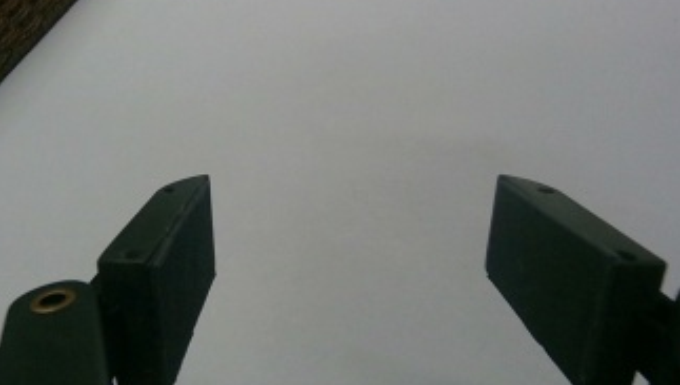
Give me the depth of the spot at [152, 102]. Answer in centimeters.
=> ~30.4 centimeters
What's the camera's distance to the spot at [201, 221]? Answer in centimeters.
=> ~9.1 centimeters
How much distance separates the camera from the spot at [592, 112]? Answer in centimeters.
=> ~21.4 centimeters
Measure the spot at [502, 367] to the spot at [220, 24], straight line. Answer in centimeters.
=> ~29.5 centimeters
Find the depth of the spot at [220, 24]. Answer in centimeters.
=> ~33.7 centimeters
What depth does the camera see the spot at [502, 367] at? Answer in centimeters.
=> ~16.4 centimeters
